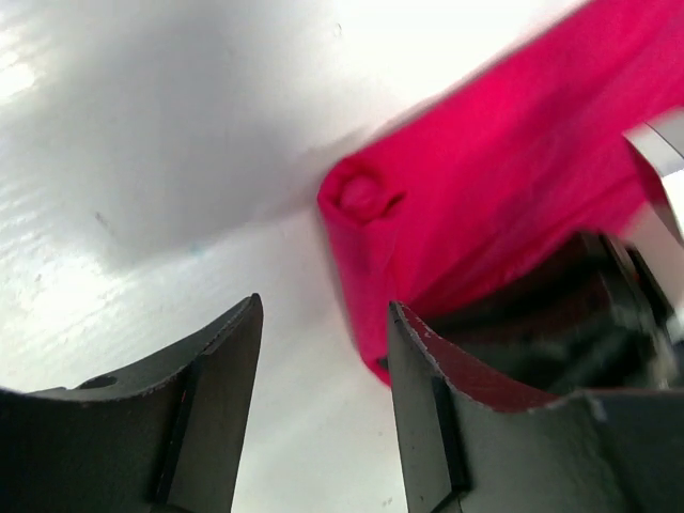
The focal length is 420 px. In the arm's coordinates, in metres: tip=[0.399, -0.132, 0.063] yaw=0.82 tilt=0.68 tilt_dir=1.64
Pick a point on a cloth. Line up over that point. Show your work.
Cloth: pixel (452, 205)
Going straight down, the gripper lands at: (274, 258)
Gap right in the image ≈ 0.101 m
Gap up in the image ≈ 0.012 m
Image right, in the arm's axes = (cos(yaw), sin(yaw)) = (cos(0.82), sin(0.82)) = (0.682, 0.731)
Image up, in the arm's axes = (-sin(yaw), cos(yaw)) = (-0.731, 0.682)
Move = gap right × image right + gap up × image up = 0.101 × (0.682, 0.731) + 0.012 × (-0.731, 0.682) = (0.060, 0.082) m
Goal = tip + move = (0.399, -0.132) + (0.060, 0.082) = (0.459, -0.050) m
Length of the move = √(0.060² + 0.082²) = 0.102 m
Lined up before the move (within 0.02 m)? 0.102 ≥ 0.02, so no
